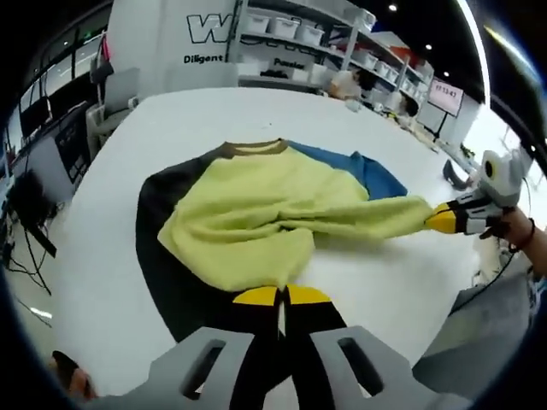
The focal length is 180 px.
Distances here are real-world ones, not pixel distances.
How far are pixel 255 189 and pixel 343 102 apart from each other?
47.93 inches

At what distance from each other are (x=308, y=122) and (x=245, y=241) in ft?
1.622

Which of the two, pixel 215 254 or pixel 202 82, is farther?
pixel 202 82

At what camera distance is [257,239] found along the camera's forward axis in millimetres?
174

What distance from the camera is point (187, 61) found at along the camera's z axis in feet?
5.164

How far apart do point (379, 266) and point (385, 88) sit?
4238 mm

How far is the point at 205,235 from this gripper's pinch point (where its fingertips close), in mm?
81

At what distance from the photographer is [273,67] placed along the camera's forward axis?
2.143m

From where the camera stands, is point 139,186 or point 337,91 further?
point 337,91

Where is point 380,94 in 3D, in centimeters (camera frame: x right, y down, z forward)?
(158.0, -168.9, 206.2)

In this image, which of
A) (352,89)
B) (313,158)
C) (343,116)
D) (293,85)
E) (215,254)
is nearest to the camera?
(215,254)

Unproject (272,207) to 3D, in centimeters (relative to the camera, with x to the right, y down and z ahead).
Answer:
(-0.6, 0.3, 20.5)

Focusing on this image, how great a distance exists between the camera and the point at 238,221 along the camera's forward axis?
18.5 cm

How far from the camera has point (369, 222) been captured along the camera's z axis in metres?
0.206

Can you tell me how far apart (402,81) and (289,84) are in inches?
93.61

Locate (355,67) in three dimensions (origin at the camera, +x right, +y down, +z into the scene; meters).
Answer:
(1.266, -2.223, 2.092)

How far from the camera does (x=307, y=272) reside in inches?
7.61

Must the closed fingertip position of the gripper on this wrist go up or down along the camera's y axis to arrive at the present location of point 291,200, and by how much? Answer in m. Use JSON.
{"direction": "up", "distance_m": 0.056}

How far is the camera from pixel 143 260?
6.17 inches

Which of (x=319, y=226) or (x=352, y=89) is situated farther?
(x=352, y=89)

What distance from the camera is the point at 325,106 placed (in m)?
0.810

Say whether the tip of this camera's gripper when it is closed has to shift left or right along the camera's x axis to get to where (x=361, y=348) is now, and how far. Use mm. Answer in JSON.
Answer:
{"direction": "right", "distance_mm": 32}

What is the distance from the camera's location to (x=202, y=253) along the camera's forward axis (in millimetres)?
152

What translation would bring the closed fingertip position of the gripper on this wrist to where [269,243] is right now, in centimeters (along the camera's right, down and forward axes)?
(-0.5, -1.4, 4.6)

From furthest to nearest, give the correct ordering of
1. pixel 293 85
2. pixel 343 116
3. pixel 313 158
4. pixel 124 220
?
pixel 293 85 → pixel 343 116 → pixel 313 158 → pixel 124 220

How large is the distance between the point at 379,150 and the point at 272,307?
1.966 feet

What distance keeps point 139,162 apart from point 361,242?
41.4 cm
